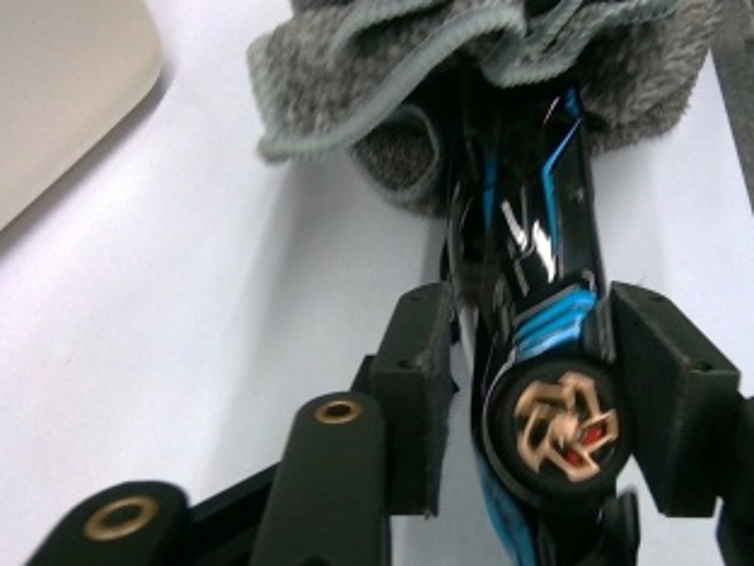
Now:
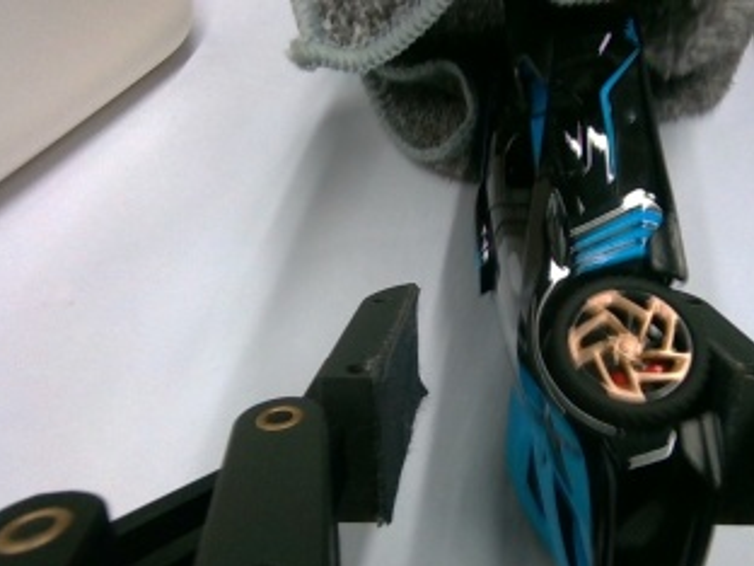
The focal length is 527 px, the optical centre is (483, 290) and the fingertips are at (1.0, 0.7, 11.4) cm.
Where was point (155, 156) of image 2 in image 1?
[138, 204]
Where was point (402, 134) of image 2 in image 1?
[374, 173]
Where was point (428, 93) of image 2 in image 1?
[397, 130]
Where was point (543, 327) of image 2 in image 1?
[492, 411]
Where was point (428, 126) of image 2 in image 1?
[399, 163]
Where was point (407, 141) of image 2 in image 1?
[379, 181]
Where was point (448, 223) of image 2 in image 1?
[421, 259]
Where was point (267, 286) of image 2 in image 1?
[254, 332]
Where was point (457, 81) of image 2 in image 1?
[423, 123]
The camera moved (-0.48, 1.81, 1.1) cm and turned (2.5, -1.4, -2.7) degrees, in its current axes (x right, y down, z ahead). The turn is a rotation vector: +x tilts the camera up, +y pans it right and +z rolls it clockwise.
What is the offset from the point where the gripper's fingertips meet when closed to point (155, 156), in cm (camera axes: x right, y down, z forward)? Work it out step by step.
Same point in image 1: (138, 204)
Lens distortion: small
Without the rotation = (138, 204) rotated by (-2.5, 1.4, 2.7) degrees = (162, 213)
Parallax in y = 213 − 156 = 57 px
Pixels from centre = 213 − 290 = -77 px
Depth = (focal length × move down − pixels from centre × move ahead) ÷ parallax = (527 × 1.81 − (-77) × 1.1) ÷ 57 = (953.87 − (-84.7)) ÷ 57 = 1038.57 ÷ 57 = 18.2 cm
Right of the camera ≈ -11.5 cm
Down from the camera ≈ -4.7 cm
Offset = (right, down, depth) − fingertips = (-11.5, -4.7, 18.2) − (1.0, 0.7, 11.4) = (-12.5, -5.4, 6.8) cm
Would closing now pinch that exact spot? no
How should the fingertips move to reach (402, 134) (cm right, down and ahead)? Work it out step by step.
Same point in image 1: (374, 173)
Lens distortion: small
Without the rotation = (374, 173) rotated by (-2.5, 1.4, 2.7) degrees = (393, 193)
Parallax in y = 193 − 134 = 59 px
Pixels from centre = 193 − 290 = -97 px
Depth = (focal length × move down − pixels from centre × move ahead) ÷ parallax = (527 × 1.81 − (-97) × 1.1) ÷ 59 = (953.87 − (-106.7)) ÷ 59 = 1060.57 ÷ 59 = 18.0 cm
Right of the camera = (x − centre x) × depth ÷ focal length = (402 − 483) × 18.0 ÷ 527 = -2.8 cm
Down from the camera = (y − centre y) × depth ÷ focal length = (134 − 290) × 18.0 ÷ 527 = -5.3 cm
Offset = (right, down, depth) − fingertips = (-2.8, -5.3, 18.0) − (1.0, 0.7, 11.4) = (-3.8, -6.0, 6.6) cm
Would closing now pinch that exact spot? no
